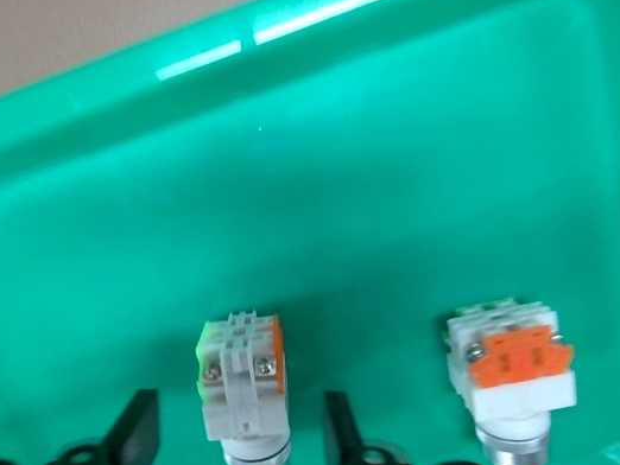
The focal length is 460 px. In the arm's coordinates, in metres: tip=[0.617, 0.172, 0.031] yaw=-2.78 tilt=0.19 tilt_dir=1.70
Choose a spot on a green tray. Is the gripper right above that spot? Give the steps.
Green tray: pixel (399, 140)
Spot straight below the gripper: (240, 413)
Gap right in the picture ≈ 0.059 m
Gap up in the picture ≈ 0.093 m
Picture right, in the arm's axes = (cos(yaw), sin(yaw)) = (cos(-2.78), sin(-2.78)) = (-0.935, -0.354)
Picture up, in the arm's axes = (-sin(yaw), cos(yaw)) = (0.354, -0.935)
Move = gap right × picture right + gap up × picture up = 0.059 × (-0.935, -0.354) + 0.093 × (0.354, -0.935) = (-0.022, -0.108) m
Target = tip + move = (0.617, 0.172) + (-0.022, -0.108) = (0.595, 0.064) m
Length of the move = √((-0.022)² + (-0.108)²) = 0.110 m
Lined up (within 0.02 m)? 0.110 ≥ 0.02, so no
